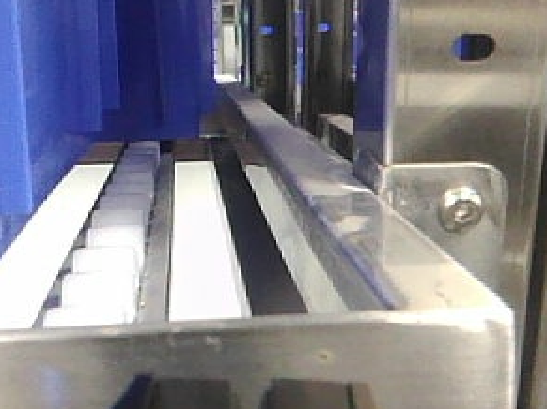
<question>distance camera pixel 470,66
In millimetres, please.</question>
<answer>273</answer>
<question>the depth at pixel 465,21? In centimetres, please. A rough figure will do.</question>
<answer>27</answer>
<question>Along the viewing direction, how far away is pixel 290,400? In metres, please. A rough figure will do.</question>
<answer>0.11</answer>
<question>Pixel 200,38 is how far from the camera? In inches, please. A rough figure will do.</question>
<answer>25</answer>
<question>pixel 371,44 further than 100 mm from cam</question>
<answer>Yes.</answer>
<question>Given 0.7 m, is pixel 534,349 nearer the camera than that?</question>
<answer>Yes.</answer>
